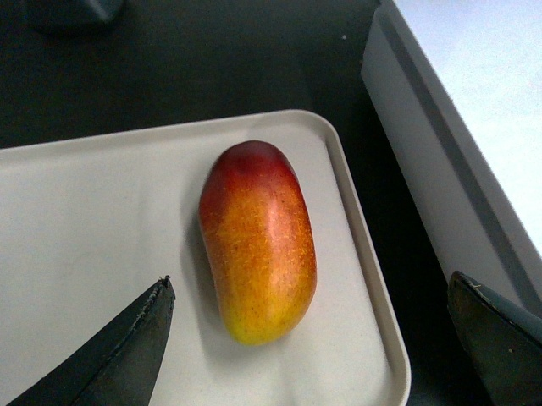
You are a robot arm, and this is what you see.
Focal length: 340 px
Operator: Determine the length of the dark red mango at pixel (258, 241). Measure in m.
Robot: 0.107m
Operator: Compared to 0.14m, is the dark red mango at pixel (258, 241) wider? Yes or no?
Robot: no
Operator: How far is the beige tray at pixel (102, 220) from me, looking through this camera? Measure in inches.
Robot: 9.2in
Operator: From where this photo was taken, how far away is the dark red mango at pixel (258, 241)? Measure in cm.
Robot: 16.5cm
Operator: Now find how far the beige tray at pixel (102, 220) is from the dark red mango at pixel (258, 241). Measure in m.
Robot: 0.130m
